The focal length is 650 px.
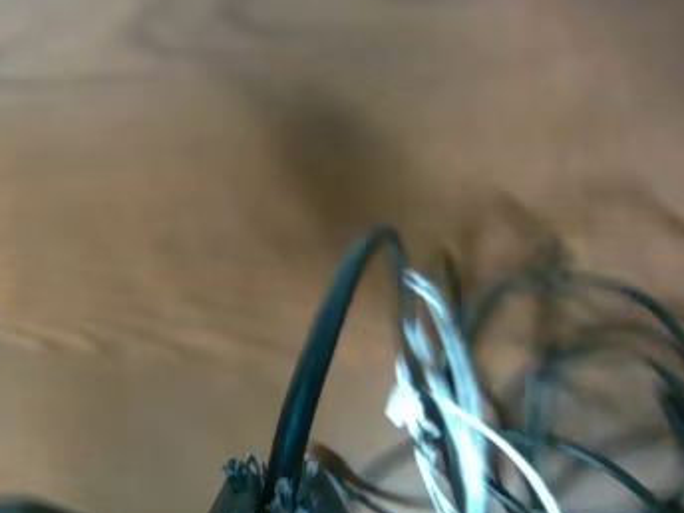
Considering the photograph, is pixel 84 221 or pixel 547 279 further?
pixel 84 221

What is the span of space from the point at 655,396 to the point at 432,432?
0.358 ft

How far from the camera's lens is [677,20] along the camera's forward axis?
349 millimetres

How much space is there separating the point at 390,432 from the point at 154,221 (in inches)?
8.99

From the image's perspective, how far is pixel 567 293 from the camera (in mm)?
345

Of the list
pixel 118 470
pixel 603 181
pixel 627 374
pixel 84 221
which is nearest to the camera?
pixel 627 374

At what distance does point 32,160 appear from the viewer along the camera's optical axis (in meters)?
0.529

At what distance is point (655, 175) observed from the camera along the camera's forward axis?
34.0cm

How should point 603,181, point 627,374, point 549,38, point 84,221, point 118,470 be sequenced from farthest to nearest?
point 84,221 → point 118,470 → point 549,38 → point 603,181 → point 627,374

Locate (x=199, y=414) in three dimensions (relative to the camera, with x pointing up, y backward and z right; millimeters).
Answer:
(-106, -418, -95)

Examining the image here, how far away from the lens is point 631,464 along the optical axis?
320 millimetres

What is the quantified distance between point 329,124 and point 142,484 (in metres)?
0.274

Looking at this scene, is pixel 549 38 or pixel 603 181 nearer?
pixel 603 181

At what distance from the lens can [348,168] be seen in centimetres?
40.8

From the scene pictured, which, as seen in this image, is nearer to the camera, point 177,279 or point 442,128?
point 442,128

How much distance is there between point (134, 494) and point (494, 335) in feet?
0.875

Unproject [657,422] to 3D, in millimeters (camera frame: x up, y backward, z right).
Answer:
(-79, -319, 147)

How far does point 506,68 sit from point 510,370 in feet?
0.550

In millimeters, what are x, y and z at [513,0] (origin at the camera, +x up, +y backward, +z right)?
(143, -385, 95)

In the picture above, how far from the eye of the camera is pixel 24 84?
55.0cm

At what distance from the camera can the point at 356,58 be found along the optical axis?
41.8cm

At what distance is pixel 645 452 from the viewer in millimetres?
319

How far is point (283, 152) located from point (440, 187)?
0.110m
